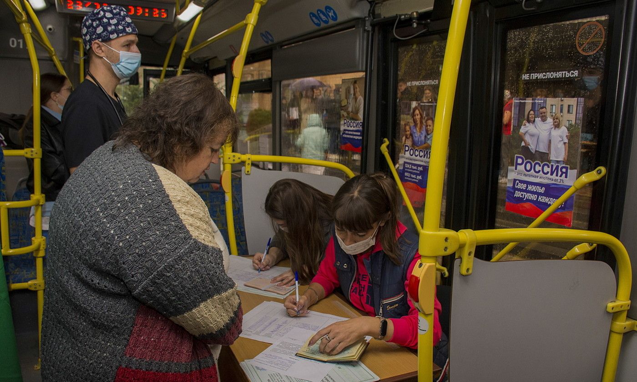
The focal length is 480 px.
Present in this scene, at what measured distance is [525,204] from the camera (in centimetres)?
246

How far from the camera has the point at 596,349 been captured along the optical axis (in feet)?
4.63

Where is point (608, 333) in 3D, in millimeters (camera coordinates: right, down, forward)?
(858, 421, 1413)

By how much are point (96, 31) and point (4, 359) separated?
58.9 inches

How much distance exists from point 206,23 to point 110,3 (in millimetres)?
1234

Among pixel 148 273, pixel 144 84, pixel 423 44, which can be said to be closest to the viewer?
pixel 148 273

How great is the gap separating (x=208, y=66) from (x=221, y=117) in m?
6.62

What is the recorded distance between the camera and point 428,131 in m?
3.15

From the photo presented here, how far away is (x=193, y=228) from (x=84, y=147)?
1.23 m

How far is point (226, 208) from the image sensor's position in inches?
112

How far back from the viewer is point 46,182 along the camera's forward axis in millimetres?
2760

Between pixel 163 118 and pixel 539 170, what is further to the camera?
pixel 539 170

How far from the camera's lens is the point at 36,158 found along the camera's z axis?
2631 mm

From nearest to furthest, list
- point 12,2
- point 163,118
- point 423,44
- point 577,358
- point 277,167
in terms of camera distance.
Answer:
point 163,118, point 577,358, point 12,2, point 423,44, point 277,167

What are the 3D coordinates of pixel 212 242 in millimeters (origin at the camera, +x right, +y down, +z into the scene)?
(-243, 118, 1091)

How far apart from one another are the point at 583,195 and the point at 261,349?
160cm

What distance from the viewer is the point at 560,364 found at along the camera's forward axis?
1372 millimetres

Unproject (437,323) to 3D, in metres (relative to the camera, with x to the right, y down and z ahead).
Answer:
(0.40, 0.45, 1.63)

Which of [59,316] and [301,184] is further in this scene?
[301,184]

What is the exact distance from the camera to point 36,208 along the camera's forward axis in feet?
8.68

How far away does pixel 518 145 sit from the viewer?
249 cm

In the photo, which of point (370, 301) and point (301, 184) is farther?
point (301, 184)

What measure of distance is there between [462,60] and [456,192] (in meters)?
0.76
